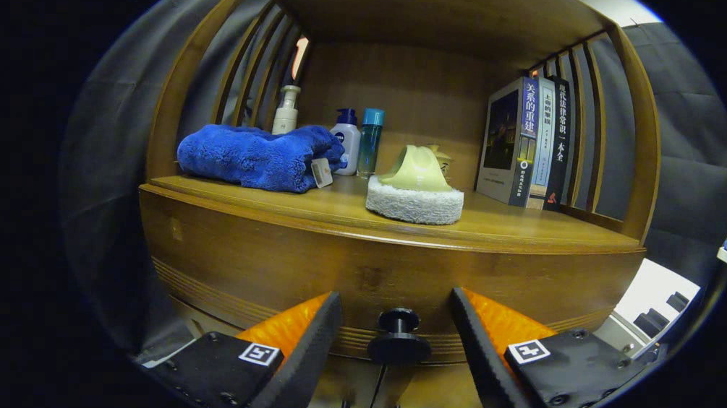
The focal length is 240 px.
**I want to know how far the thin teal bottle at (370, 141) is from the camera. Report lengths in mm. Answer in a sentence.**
It's about 418 mm away.

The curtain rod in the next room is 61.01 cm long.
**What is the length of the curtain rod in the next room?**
61.01 cm

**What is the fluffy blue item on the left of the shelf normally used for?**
Drying or wiping things

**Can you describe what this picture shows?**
A two-fingered gripper with orange and black jaws is in front of a wooden shelf holding a blue towel, some bottles, a scrubbing brush-like item with a pale green handle, and a few books.

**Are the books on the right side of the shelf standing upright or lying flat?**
The books are standing upright.

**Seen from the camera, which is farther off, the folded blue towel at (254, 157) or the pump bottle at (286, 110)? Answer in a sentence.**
The pump bottle is further away.

